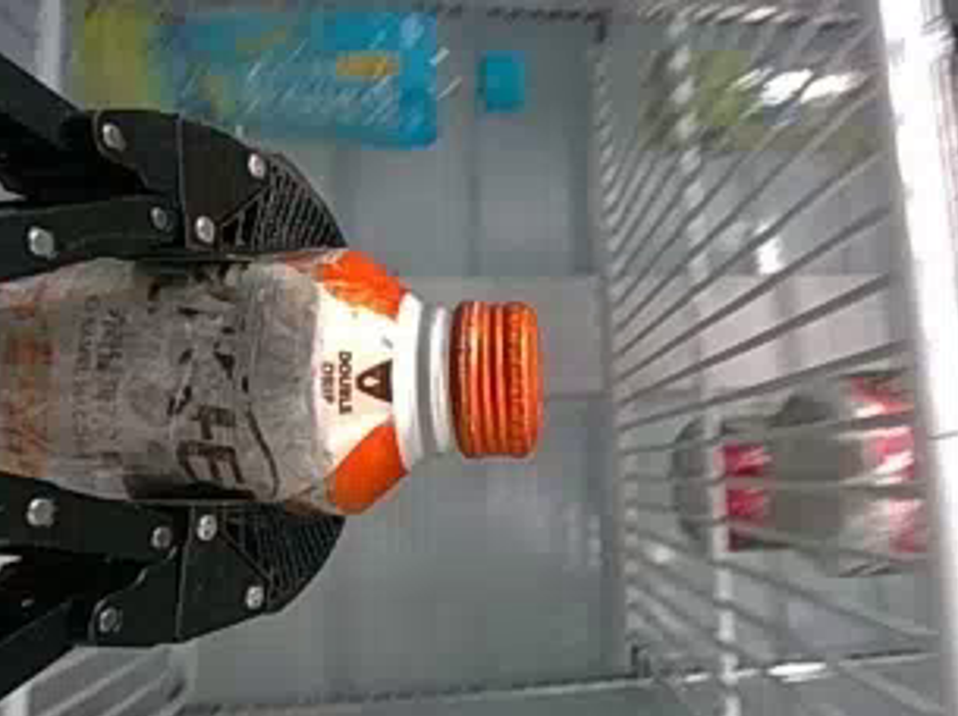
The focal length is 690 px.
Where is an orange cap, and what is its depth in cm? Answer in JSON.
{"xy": [497, 331], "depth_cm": 15.7}
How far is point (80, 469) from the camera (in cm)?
15.0
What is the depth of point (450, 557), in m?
0.46
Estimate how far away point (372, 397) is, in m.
0.15
